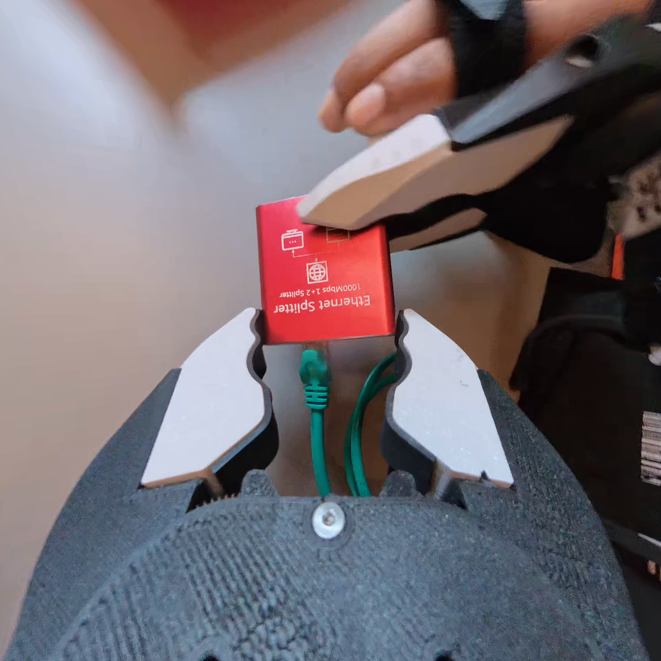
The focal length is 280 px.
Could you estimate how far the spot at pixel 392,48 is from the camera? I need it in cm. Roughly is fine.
10 cm
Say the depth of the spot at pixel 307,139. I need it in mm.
197 mm
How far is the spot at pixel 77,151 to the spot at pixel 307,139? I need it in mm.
135 mm
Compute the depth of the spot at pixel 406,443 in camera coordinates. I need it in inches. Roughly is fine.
3 in
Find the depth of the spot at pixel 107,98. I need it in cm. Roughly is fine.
16 cm
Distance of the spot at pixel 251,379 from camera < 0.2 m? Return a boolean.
True
